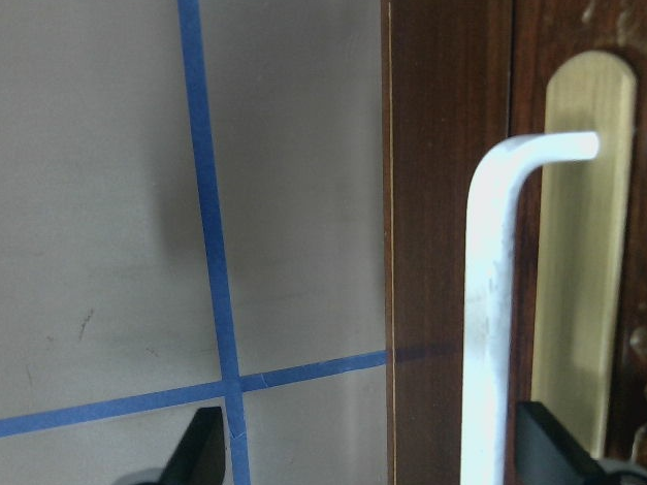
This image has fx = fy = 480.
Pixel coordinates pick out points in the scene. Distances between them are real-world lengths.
The segment joining point (x=164, y=159) and point (x=233, y=90) has a length of 50 mm.
Point (x=233, y=90) lies at roughly 248 mm from the camera.
Looking through the camera, point (x=23, y=441) is about 253 mm away.
Going straight from point (x=132, y=115) to point (x=182, y=329) covers 115 mm.
In this photo, of point (x=234, y=387) and point (x=132, y=115), the more distant one is point (x=234, y=387).
